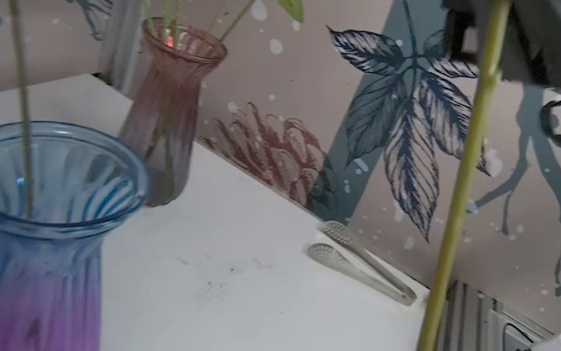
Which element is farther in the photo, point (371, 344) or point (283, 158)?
point (283, 158)

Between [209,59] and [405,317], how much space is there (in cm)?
42.8

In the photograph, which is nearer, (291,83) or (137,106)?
(137,106)

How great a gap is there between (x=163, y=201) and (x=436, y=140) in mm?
408

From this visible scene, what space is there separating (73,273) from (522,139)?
1.879 feet

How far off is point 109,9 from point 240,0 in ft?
0.80

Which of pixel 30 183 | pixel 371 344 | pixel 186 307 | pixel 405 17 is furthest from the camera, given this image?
pixel 405 17

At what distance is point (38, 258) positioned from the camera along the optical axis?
0.29m

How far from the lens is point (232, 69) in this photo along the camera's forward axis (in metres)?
0.79

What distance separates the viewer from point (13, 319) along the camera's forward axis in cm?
32.5

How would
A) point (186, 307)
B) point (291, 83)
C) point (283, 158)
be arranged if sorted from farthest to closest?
point (283, 158), point (291, 83), point (186, 307)

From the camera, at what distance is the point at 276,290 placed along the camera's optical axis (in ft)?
1.94

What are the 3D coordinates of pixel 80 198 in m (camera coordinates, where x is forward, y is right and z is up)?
(0.344, -0.133, -0.013)

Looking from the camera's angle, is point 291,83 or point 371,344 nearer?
point 371,344

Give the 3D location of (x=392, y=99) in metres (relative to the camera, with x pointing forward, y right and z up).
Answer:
(0.666, 0.181, 0.115)

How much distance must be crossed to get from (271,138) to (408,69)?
28.1 cm

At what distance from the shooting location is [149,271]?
556mm

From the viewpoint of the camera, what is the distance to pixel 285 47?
0.72 m

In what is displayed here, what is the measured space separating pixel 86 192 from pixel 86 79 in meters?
0.54

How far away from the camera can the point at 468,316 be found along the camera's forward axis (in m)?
0.67

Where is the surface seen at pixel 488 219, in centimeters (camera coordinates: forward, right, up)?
(66.9, 34.5, -6.9)

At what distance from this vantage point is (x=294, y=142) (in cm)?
78.3

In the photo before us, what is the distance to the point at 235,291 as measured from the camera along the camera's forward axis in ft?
1.87
